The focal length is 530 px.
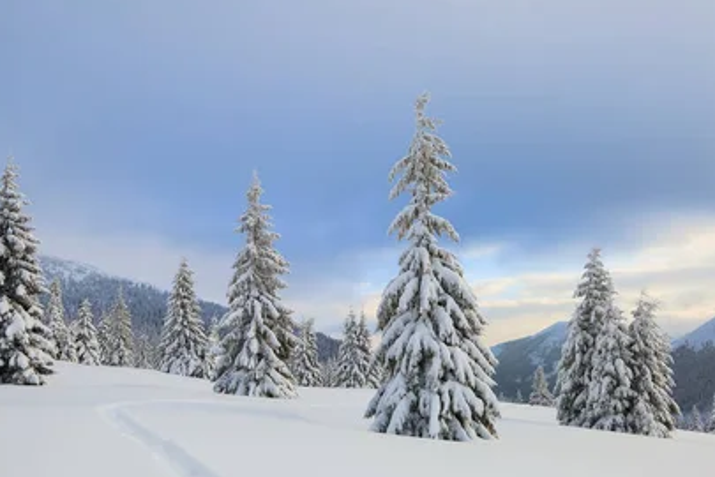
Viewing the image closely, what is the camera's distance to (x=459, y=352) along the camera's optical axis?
50.8 ft

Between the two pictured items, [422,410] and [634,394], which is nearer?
[422,410]

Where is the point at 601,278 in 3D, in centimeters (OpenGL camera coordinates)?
(1392, -229, -3087)

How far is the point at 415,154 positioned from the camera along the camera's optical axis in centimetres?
1716

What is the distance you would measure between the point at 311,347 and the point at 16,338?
4016cm

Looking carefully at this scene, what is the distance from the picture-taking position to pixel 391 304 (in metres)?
16.7

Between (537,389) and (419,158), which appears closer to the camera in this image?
(419,158)

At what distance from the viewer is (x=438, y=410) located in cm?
1490

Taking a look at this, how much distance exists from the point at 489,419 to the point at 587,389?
682 inches

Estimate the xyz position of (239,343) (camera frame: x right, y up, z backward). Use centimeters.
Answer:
(-671, -597, -2980)

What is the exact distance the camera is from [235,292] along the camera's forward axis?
29684 mm

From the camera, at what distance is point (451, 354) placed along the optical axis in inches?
607

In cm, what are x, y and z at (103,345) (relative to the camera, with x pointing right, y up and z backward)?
(-3332, -1401, -6824)

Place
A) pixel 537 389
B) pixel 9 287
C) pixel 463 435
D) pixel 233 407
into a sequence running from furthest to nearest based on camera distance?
pixel 537 389 → pixel 9 287 → pixel 233 407 → pixel 463 435

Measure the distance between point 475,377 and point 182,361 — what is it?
3863 cm

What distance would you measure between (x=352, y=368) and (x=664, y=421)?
114ft

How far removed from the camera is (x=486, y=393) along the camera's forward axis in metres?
15.5

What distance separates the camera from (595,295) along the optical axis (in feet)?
101

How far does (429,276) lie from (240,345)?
1698 cm

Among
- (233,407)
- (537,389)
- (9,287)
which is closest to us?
(233,407)

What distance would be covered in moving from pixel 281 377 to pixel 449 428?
53.4 feet

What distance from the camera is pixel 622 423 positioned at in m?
28.5
